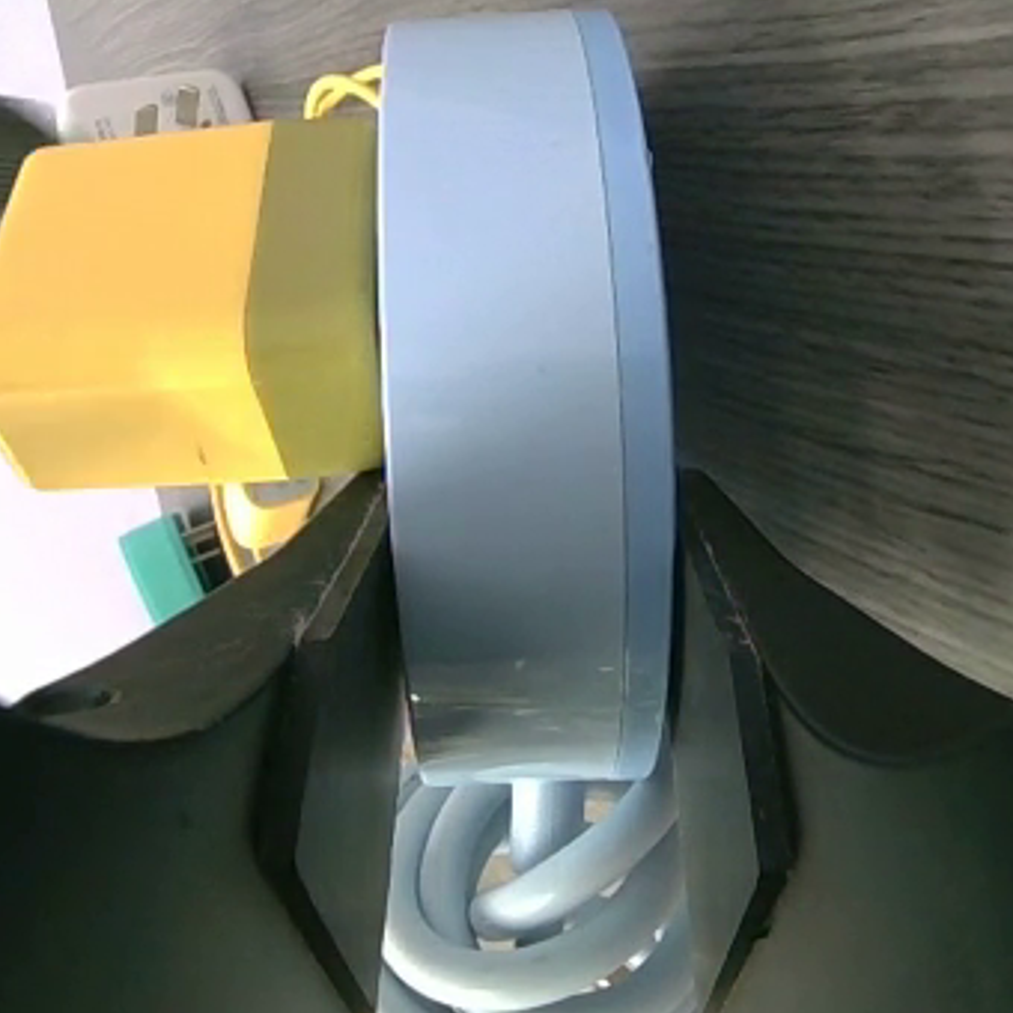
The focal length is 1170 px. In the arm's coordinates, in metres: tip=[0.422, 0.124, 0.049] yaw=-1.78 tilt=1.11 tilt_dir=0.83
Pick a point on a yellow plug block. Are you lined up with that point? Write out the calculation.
Yellow plug block: at (174, 308)
Spot straight below the gripper: (767, 422)
Error right in the image ≈ -0.005 m
Error up in the image ≈ 0.030 m
Image right, in the arm's axes = (cos(yaw), sin(yaw)) = (cos(-1.78), sin(-1.78)) = (-0.208, -0.978)
Image up, in the arm's axes = (-sin(yaw), cos(yaw)) = (0.978, -0.208)
Move = error right * image right + error up * image up = -0.005 * (-0.208, -0.978) + 0.030 * (0.978, -0.208) = (0.030, -0.001) m
Target = tip + move = (0.422, 0.124) + (0.030, -0.001) = (0.452, 0.123) m
Distance to move = sqrt(0.030^2 + (-0.001)^2) = 0.030 m
Lined up (within 0.02 m)? 0.030 >= 0.02, so no
